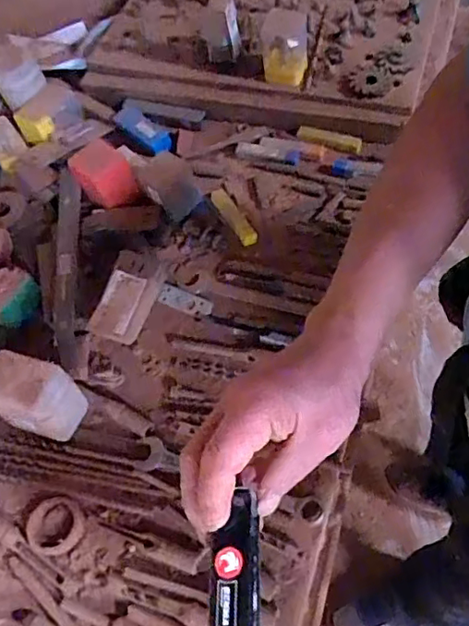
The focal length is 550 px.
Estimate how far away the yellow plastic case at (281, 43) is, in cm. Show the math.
Edges: (284, 9), (284, 85)
Real size ≈ 11.3 cm
Apparent size = 85 - 9 = 76 px
Distance from the camera = focal length · real size / apparent size = 550 · 11.3 / 76 = 81.8 cm
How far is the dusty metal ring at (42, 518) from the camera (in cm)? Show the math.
Edges: (25, 526), (85, 526)
Real size ≈ 6.3 cm
Apparent size = 85 - 25 = 60 px
Distance from the camera = focal length · real size / apparent size = 550 · 6.3 / 60 = 57.8 cm
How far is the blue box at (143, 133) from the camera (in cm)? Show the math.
Edges: (117, 113), (171, 150)
Real size ≈ 9.8 cm
Apparent size = √((171 - 117)² + (150 - 113)²) = 65 px
Distance from the camera = focal length · real size / apparent size = 550 · 9.8 / 65 = 82.9 cm
